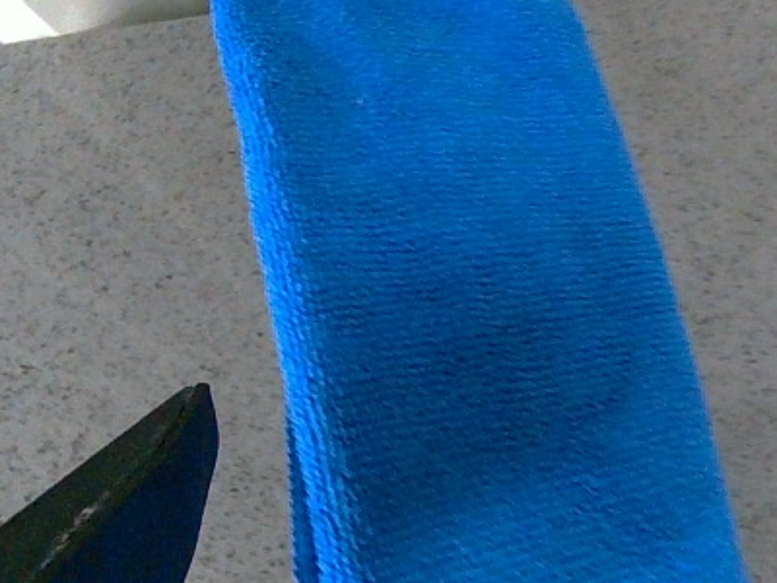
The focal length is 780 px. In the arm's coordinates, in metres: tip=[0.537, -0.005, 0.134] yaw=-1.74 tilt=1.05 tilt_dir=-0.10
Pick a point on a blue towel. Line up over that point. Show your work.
Blue towel: pixel (513, 521)
Going straight down, the gripper lands at: (522, 508)
Offset right in the image ≈ -0.002 m
Offset up in the image ≈ -0.002 m
Image right, in the arm's axes = (cos(yaw), sin(yaw)) = (cos(-1.74), sin(-1.74)) = (-0.168, -0.986)
Image up, in the arm's axes = (-sin(yaw), cos(yaw)) = (0.986, -0.168)
Move = offset right * image right + offset up * image up = -0.002 * (-0.168, -0.986) + (-0.002) * (0.986, -0.168) = (-0.002, 0.002) m
Goal = tip + move = (0.537, -0.005) + (-0.002, 0.002) = (0.535, -0.003) m
Distance to move = sqrt((-0.002)^2 + 0.002^2) = 0.003 m
Already lined up (within 0.02 m)? 0.003 < 0.02, so yes
